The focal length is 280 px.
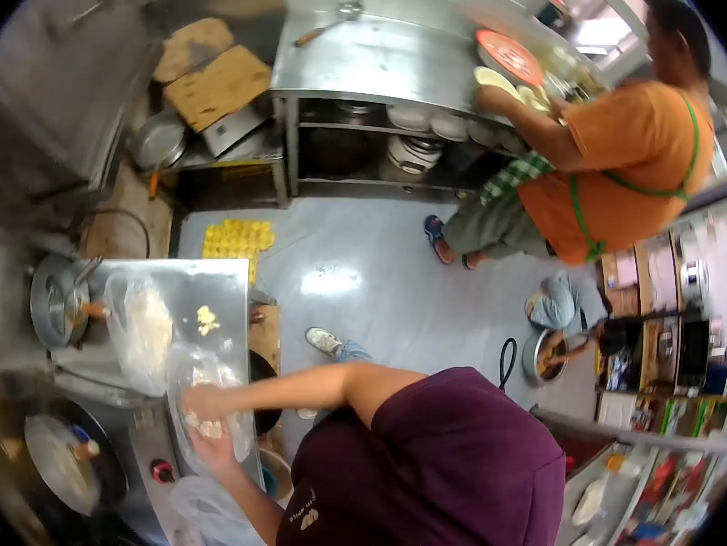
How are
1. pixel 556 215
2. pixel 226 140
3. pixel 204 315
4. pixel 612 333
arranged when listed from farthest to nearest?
pixel 612 333
pixel 226 140
pixel 556 215
pixel 204 315

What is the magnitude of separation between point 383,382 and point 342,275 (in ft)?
3.687

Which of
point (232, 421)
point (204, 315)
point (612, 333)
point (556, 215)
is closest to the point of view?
point (232, 421)

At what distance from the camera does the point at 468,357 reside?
1473 millimetres

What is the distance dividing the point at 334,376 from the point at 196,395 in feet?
0.832

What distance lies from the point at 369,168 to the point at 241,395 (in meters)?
1.317

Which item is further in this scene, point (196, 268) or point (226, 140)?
point (226, 140)

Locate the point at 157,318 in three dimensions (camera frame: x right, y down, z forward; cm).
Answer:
(-45.1, 10.1, 48.4)

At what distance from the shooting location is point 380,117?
0.870 metres

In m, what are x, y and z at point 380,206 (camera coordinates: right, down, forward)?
(0.094, -0.366, 1.506)

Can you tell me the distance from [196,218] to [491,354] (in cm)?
184.6

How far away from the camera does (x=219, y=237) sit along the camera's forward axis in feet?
4.204

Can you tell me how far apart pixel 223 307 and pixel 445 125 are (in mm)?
938

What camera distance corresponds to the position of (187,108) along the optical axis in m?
0.643

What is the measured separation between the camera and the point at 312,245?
1.414m

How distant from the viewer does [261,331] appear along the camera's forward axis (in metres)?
1.035

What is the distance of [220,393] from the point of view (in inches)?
14.46

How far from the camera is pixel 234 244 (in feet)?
4.210

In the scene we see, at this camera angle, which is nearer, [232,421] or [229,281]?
[232,421]

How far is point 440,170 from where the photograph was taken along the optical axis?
4.847 ft

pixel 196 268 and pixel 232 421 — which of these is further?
pixel 196 268

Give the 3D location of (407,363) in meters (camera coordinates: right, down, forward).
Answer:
(0.236, 0.482, 1.425)

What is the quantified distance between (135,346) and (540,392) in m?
2.101
